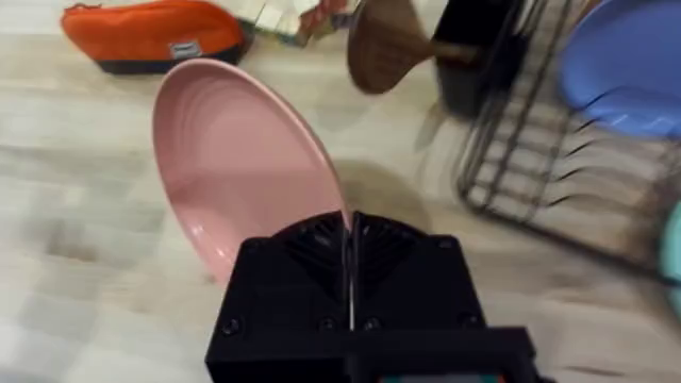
[INFO] viewer distance to the wooden spoon at (x=388, y=48): 0.272 metres
[INFO] 3D dist the blue-lavender plate at (x=628, y=64) to the point at (x=496, y=259): 0.222 metres
[INFO] the blue-lavender plate at (x=628, y=64) depth estimate: 0.362 metres
[INFO] est. distance the rack at (x=522, y=160) to the wooden spoon at (x=388, y=48): 0.229 metres
[INFO] the point at (x=208, y=114) observed depth: 0.229 metres
[INFO] the rack at (x=522, y=160) distance from viewpoint: 0.420 metres
[INFO] depth reading for the point at (x=496, y=259): 0.404 metres
[INFO] the point at (x=138, y=332) camera depth: 0.457 metres
